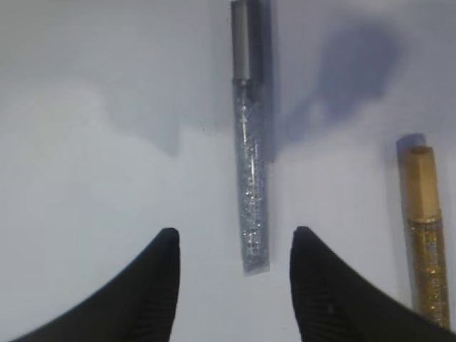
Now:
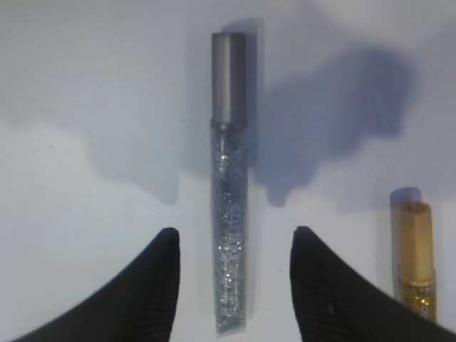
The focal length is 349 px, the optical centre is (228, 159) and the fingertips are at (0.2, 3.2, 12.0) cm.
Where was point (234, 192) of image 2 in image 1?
[254, 140]
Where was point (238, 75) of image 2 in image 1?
[255, 37]
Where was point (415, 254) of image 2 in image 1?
[421, 193]
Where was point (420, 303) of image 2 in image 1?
[428, 239]
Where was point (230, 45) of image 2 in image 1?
[247, 12]
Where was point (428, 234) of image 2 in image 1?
[432, 176]
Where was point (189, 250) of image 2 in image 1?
[217, 196]
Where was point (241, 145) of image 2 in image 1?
[259, 99]
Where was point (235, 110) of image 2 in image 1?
[253, 68]
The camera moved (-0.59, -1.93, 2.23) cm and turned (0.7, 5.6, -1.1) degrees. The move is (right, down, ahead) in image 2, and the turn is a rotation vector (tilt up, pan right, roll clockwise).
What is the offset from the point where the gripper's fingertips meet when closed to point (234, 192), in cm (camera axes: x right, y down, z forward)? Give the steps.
Match in image 1: (254, 140)
Lens distortion: small
Without the rotation = (254, 140) rotated by (-0.7, -5.6, 1.1) degrees = (220, 144)
Disparity in y = 144 - 192 = -48 px
Pixels from centre = 144 - 159 = -15 px
Depth = (focal length · move down - pixels from centre · move ahead) / disparity = (349 · (-1.93) - (-15) · 2.23) / (-48) = (-673.57 - (-33.45)) / (-48) = -640.12 / (-48) = 13.3 cm
Right of the camera = (x - centre x) · depth / focal length = (234 - 228) · 13.3 / 349 = 0.2 cm
Down from the camera = (y - centre y) · depth / focal length = (192 - 159) · 13.3 / 349 = 1.3 cm
From the fingertips = (right, down, depth) - fingertips = (0.2, 1.3, 13.3) - (0.2, 3.2, 12.0) = (0.0, -1.9, 1.3) cm
Between the fingers? no
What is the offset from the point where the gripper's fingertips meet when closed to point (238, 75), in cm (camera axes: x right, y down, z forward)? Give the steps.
Match in image 1: (255, 37)
Lens distortion: small
Without the rotation = (255, 37) rotated by (-0.7, -5.6, 1.1) degrees = (223, 42)
Disparity in y = 42 - 75 = -33 px
Pixels from centre = 42 - 159 = -117 px
Depth = (focal length · move down - pixels from centre · move ahead) / disparity = (349 · (-1.93) - (-117) · 2.23) / (-33) = (-673.57 - (-260.91)) / (-33) = -412.66 / (-33) = 12.5 cm
Right of the camera = (x - centre x) · depth / focal length = (238 - 228) · 12.5 / 349 = 0.4 cm
Down from the camera = (y - centre y) · depth / focal length = (75 - 159) · 12.5 / 349 = -3.0 cm
From the fingertips = (right, down, depth) - fingertips = (0.4, -3.0, 12.5) - (0.2, 3.2, 12.0) = (0.2, -6.2, 0.5) cm
Between the fingers? no
